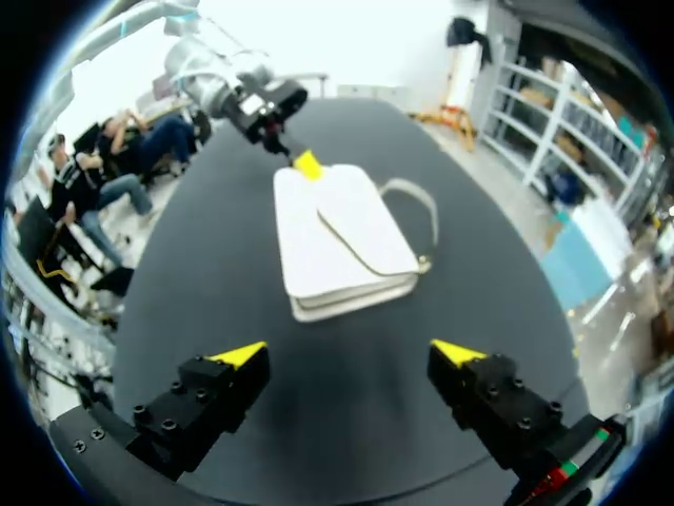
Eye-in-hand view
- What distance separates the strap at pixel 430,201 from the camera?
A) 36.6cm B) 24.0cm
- A
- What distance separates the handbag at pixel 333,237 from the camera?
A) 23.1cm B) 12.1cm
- A
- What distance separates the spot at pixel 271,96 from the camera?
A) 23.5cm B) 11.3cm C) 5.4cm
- A
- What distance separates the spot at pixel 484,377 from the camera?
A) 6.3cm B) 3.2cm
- A
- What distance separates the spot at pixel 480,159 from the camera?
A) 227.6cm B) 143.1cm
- A
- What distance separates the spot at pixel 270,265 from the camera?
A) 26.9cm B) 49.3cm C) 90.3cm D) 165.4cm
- A
